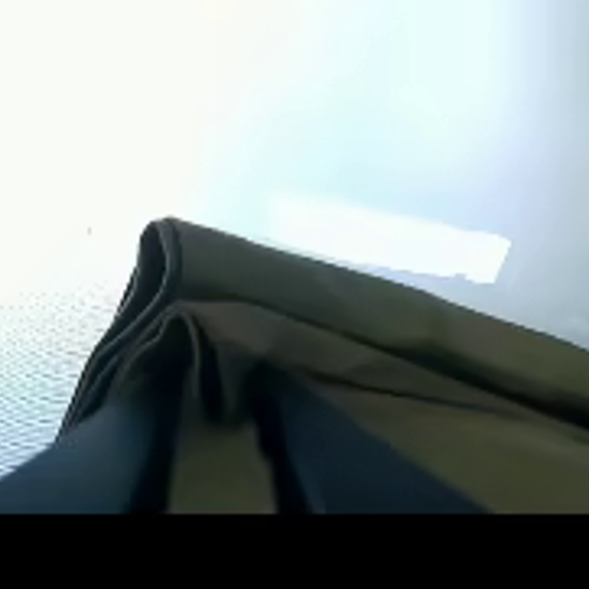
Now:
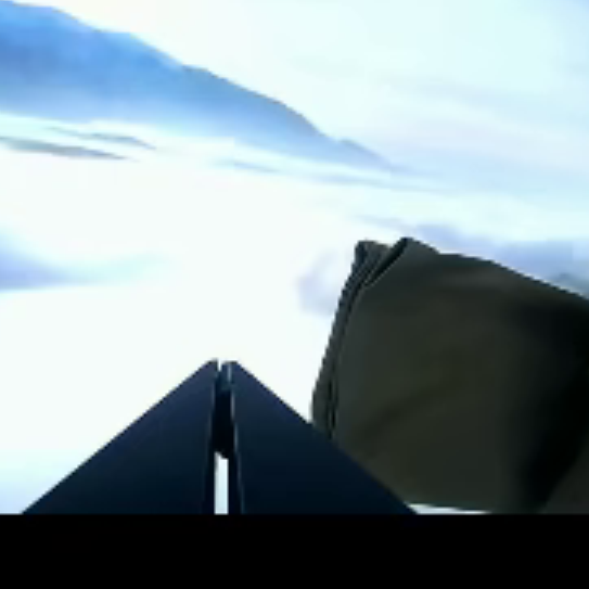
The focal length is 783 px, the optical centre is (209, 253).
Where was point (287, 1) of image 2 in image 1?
out of view
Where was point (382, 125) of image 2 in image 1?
out of view
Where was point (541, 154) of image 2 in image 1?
out of view
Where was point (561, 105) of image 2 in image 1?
out of view
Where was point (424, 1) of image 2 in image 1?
out of view
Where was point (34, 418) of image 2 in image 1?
out of view
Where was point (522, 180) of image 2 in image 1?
out of view
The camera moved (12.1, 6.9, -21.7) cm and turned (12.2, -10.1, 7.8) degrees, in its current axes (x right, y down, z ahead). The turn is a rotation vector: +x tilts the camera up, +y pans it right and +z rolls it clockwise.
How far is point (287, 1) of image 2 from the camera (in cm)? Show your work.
Same point in image 1: out of view, so can't triangulate
Depth ≈ 42.4 cm
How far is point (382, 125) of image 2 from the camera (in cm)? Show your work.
Same point in image 1: out of view, so can't triangulate
Depth ≈ 45.6 cm
